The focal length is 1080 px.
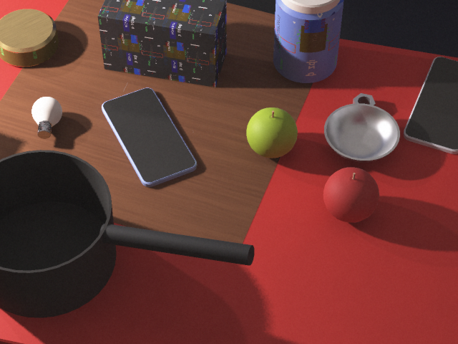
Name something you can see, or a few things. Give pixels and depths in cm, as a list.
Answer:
- box [165,39]: 139.5 cm
- bulb [46,115]: 137.3 cm

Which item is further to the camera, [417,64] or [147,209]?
[417,64]

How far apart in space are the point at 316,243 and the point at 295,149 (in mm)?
147

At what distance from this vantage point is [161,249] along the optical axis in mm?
1162

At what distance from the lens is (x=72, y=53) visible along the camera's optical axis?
1486mm

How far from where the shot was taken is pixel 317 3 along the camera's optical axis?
1.34 metres

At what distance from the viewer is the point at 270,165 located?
1362 mm

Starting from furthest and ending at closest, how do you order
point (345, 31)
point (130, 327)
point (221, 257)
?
1. point (345, 31)
2. point (130, 327)
3. point (221, 257)

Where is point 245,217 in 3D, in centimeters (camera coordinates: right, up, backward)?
(2.0, -5.5, -131.1)

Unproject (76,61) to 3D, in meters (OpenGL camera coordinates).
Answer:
(-0.208, 0.150, -1.476)

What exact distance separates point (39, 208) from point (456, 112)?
1.799 ft

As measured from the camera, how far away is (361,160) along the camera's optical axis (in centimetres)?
133.4

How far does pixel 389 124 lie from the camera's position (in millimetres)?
1380

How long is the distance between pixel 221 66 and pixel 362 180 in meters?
0.30

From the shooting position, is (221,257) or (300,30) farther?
(300,30)

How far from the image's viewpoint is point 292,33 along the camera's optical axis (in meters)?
1.38

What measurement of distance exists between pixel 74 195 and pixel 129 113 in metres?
0.16

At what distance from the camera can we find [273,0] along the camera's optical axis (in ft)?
8.70
